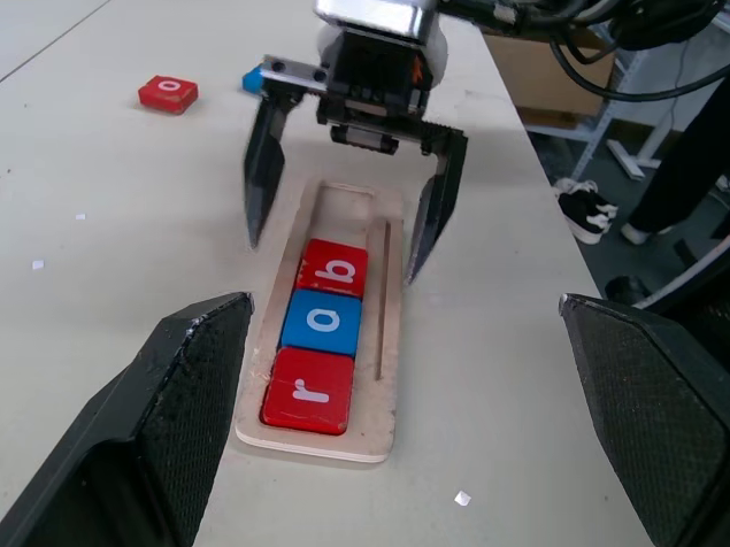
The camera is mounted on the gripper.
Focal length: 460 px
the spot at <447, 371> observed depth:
202 mm
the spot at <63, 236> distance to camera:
213 mm
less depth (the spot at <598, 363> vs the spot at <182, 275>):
the spot at <598, 363>
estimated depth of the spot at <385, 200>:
274 mm
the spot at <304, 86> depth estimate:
196 mm
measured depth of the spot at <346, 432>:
171 mm
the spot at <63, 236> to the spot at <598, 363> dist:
230 mm
